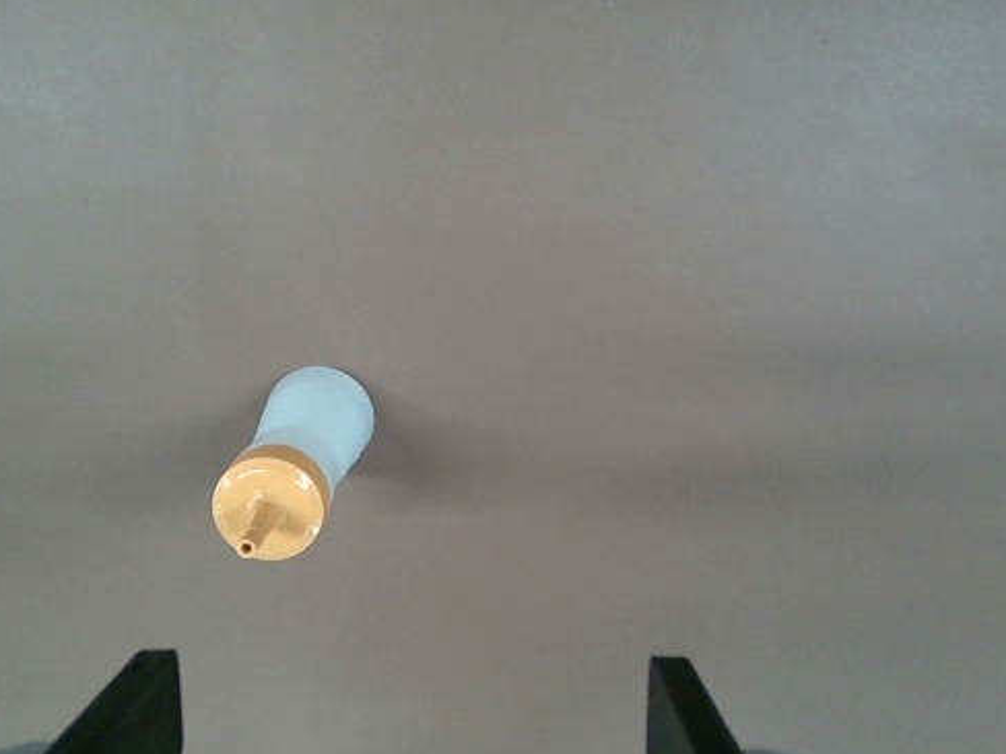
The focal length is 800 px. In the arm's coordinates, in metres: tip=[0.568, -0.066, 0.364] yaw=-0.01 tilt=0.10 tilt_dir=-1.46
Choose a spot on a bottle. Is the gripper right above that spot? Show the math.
Bottle: at (273, 497)
Spot straight below the gripper: (443, 355)
Offset right in the image ≈ -0.079 m
Offset up in the image ≈ -0.038 m
Image right, in the arm's axes = (cos(yaw), sin(yaw)) = (cos(-0.01), sin(-0.01)) = (1.000, -0.010)
Image up, in the arm's axes = (-sin(yaw), cos(yaw)) = (0.010, 1.000)
Move = offset right × image right + offset up × image up = -0.079 × (1.000, -0.010) + (-0.038) × (0.010, 1.000) = (-0.079, -0.037) m
Target = tip + move = (0.568, -0.066) + (-0.079, -0.037) = (0.489, -0.103) m
Distance to move = √((-0.079)² + (-0.037)²) = 0.087 m
Lined up (within 0.02 m)? 0.087 ≥ 0.02, so no
